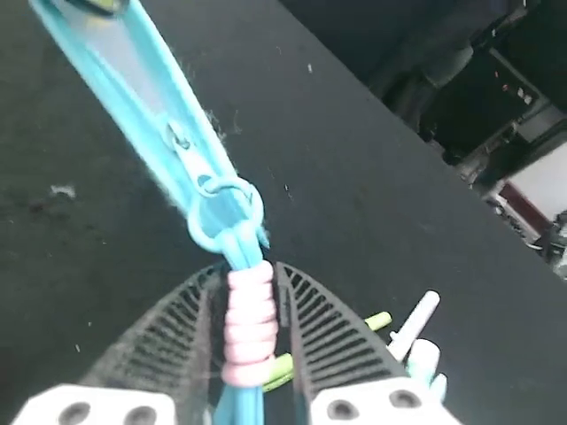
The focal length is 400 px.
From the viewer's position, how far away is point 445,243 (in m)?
0.392

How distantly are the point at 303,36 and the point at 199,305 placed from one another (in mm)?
432

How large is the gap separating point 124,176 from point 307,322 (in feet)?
0.822

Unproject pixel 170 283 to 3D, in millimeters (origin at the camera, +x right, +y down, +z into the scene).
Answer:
(-85, 50, 281)

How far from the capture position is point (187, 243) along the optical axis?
299 millimetres

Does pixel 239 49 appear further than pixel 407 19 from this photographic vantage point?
No

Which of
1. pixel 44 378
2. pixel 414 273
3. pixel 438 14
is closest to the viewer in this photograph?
pixel 44 378

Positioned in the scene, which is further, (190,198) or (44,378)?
(44,378)

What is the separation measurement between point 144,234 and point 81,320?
0.229 feet

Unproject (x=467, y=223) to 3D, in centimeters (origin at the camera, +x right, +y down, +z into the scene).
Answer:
(18.3, 1.1, 41.6)

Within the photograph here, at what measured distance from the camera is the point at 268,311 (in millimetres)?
121

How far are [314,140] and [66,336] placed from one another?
26.5 cm

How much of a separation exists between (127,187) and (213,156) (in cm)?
19.1

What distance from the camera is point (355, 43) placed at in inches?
26.24

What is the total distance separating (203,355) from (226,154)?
27.0 centimetres

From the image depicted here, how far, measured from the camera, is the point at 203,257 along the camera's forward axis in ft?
0.977

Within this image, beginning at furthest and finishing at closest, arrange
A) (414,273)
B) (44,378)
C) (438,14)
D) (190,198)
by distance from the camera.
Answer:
(438,14), (414,273), (44,378), (190,198)

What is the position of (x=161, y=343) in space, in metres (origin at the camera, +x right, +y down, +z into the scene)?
(-0.029, 0.030, 0.090)

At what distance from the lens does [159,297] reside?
10.65 inches

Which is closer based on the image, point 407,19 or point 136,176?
point 136,176

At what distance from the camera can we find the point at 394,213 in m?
0.387

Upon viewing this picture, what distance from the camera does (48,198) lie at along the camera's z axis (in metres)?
0.279

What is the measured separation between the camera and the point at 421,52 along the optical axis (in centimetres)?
65.2
